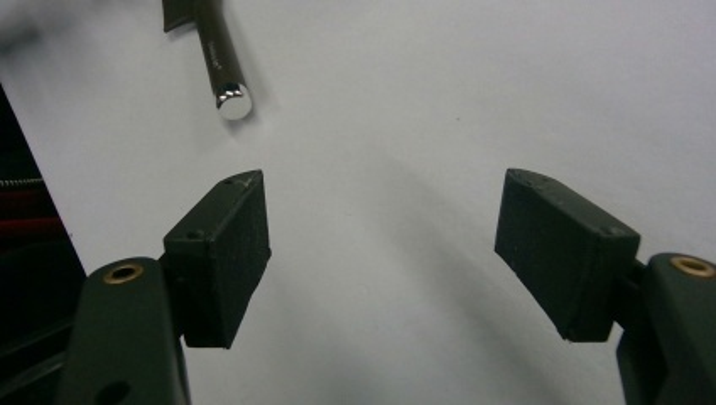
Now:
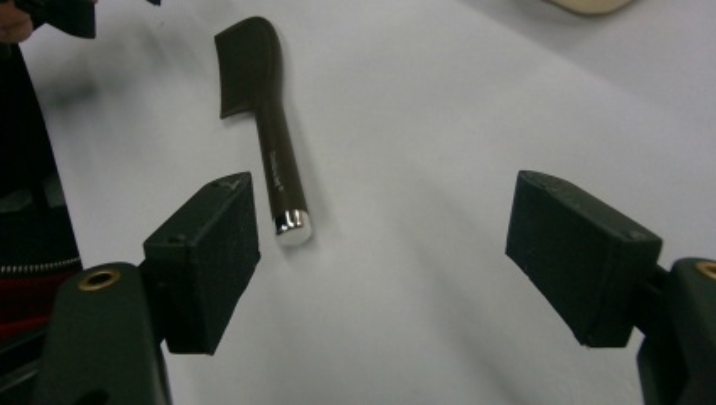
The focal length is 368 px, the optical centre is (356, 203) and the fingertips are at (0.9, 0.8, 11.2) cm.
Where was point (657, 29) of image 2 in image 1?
out of view
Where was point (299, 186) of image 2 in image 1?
[237, 67]
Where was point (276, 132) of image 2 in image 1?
[214, 27]
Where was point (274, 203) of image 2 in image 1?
[214, 79]
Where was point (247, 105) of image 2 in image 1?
[189, 15]
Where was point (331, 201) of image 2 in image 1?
[271, 85]
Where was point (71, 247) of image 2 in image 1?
[33, 172]
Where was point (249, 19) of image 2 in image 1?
out of view
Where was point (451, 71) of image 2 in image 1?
out of view
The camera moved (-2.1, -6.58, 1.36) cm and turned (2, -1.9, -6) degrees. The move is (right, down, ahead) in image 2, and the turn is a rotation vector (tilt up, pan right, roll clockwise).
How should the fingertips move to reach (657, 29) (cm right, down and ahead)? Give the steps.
Same point in image 1: out of view, so can't triangulate
Depth ≈ 19.5 cm
Right of the camera ≈ 16.1 cm
Down from the camera ≈ -9.3 cm
From the fingertips = (right, down, depth) − fingertips = (16.1, -9.3, 19.5) − (0.9, 0.8, 11.2) = (15.2, -10.1, 8.3) cm
Between the fingers? no
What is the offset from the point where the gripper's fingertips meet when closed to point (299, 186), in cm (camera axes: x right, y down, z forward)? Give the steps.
Same point in image 1: (237, 67)
Lens distortion: small
Without the rotation = (237, 67) rotated by (-2, 1.9, 6) degrees = (266, 72)
Disparity in y = 72 − 186 = -114 px
Pixels from centre = 72 − 203 = -131 px
Depth = (focal length × move down − pixels from centre × move ahead) ÷ disparity = (368 × (-6.58) − (-131) × 1.36) ÷ (-114) = (-2421.44 − (-178.16)) ÷ (-114) = -2243.28 ÷ (-114) = 19.7 cm
Right of the camera = (x − centre x) × depth ÷ focal length = (299 − 356) × 19.7 ÷ 368 = -3.1 cm
Down from the camera = (y − centre y) × depth ÷ focal length = (186 − 203) × 19.7 ÷ 368 = -0.9 cm
From the fingertips = (right, down, depth) − fingertips = (-3.1, -0.9, 19.7) − (0.9, 0.8, 11.2) = (-4.0, -1.7, 8.5) cm
Between the fingers? no
